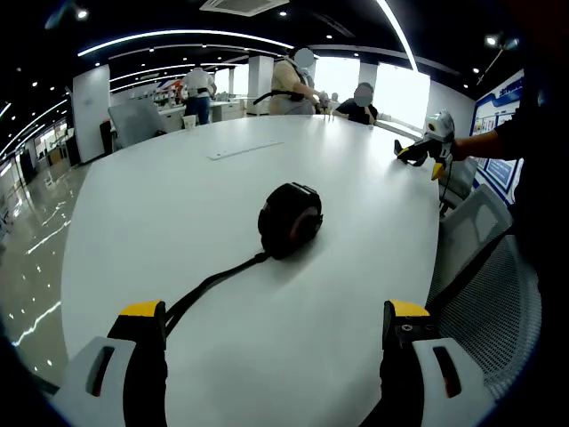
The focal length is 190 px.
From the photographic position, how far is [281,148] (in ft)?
2.115

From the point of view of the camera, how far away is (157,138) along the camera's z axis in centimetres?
88.5

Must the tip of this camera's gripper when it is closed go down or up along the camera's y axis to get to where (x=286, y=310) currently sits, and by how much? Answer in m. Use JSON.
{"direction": "down", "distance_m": 0.053}

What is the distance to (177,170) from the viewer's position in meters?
0.492

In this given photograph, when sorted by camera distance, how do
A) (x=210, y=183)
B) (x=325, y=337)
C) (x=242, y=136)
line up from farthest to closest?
(x=242, y=136) → (x=210, y=183) → (x=325, y=337)

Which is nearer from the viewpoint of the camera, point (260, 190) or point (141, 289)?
point (141, 289)

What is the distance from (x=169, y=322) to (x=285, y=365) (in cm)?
14.2

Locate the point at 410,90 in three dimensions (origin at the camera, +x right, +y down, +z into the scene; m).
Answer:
(3.171, -2.987, 2.899)

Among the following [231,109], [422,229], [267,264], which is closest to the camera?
[267,264]

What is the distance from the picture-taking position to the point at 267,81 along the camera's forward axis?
4976 millimetres

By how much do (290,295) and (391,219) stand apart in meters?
0.266

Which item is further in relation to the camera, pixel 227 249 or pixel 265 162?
pixel 265 162

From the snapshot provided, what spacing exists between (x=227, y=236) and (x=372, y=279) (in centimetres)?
23.1

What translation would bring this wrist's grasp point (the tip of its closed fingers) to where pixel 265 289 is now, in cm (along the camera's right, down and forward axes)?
(-2.0, 3.5, 10.4)

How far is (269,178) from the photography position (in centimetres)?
44.9

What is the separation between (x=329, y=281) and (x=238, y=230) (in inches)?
6.41

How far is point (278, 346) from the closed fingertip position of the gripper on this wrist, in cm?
9.5

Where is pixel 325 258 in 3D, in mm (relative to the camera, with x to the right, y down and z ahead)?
(69, 64, 260)

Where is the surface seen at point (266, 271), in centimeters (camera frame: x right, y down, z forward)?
(-1.6, 7.6, 24.0)

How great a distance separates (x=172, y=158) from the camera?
1.878 feet

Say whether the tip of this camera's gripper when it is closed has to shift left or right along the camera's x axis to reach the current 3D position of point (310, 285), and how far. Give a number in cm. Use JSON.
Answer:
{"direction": "right", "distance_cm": 3.8}

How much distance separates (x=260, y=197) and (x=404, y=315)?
33.6 cm

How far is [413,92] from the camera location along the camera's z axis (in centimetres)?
286.0

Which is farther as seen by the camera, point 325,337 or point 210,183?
point 210,183

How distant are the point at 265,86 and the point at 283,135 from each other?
5.712m

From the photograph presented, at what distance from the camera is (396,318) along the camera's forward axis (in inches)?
3.01

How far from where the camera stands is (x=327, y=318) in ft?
0.617
